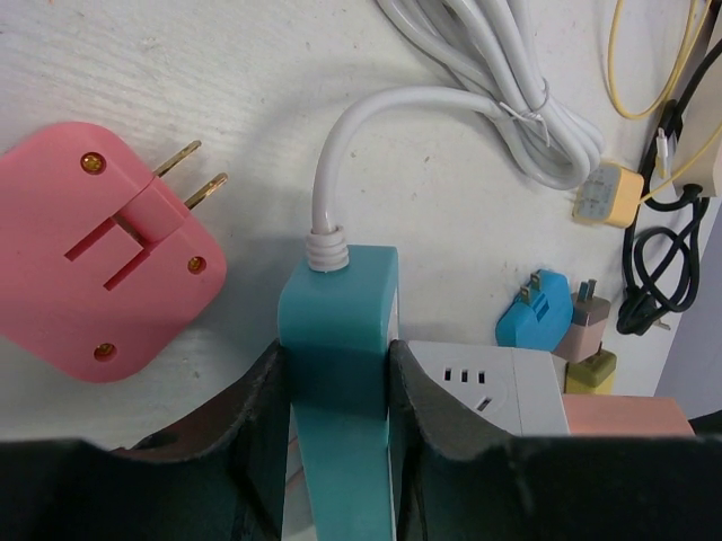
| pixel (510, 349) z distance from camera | 0.171 m |
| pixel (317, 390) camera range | 0.136 m |
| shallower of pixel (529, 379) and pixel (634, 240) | pixel (529, 379) |
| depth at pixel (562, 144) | 0.230 m |
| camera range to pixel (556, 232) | 0.309 m |
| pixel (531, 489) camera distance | 0.037 m |
